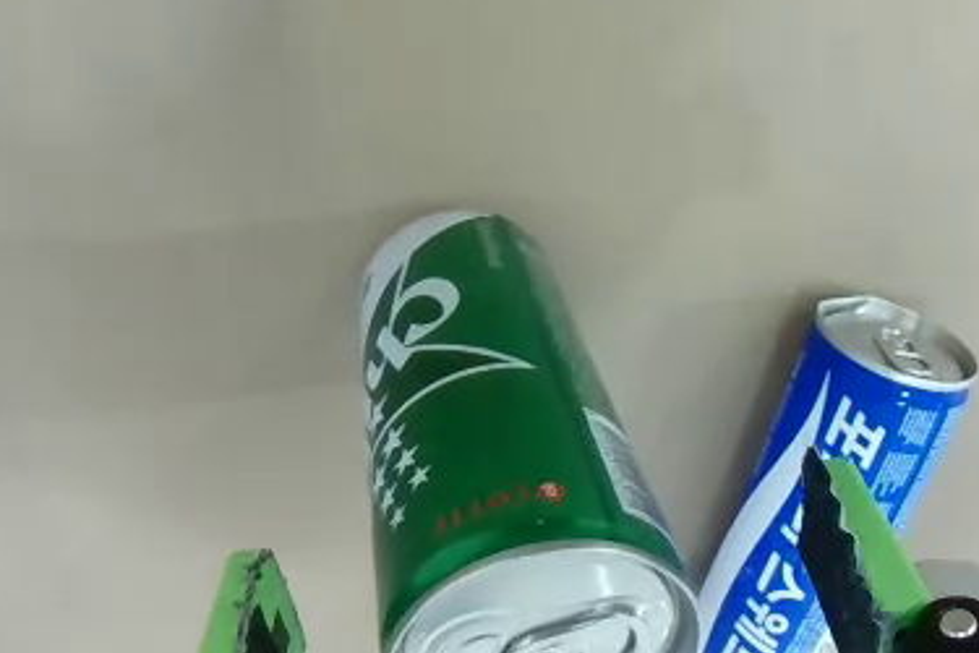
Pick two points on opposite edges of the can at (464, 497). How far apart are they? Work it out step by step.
True size ~ 4.8 cm
Edge pixels: (375, 537), (618, 428)
Apparent size = sqrt((618 - 375)**2 + (537 - 428)**2) = 266 px
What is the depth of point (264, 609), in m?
0.12
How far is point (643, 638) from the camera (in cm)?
14.2
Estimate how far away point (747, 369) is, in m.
0.29
